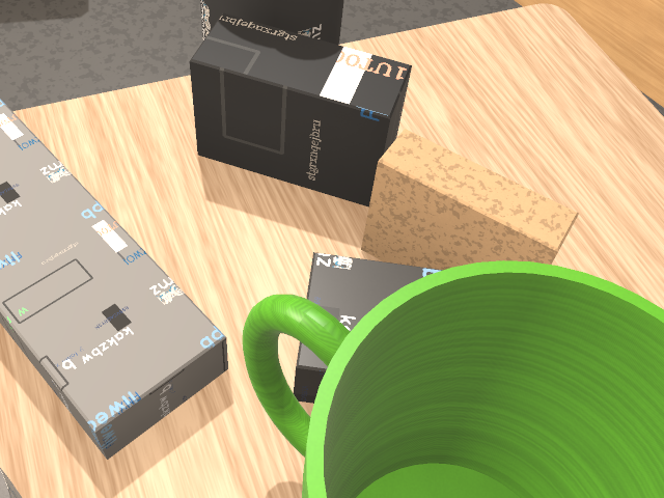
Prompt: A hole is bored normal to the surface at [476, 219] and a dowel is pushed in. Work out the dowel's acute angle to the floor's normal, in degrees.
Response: 90 deg

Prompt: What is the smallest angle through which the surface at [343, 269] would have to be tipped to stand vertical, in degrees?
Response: 90 deg

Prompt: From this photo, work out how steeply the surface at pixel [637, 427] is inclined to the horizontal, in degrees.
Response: 87 deg

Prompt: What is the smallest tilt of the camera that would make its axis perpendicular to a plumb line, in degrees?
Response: 54 deg

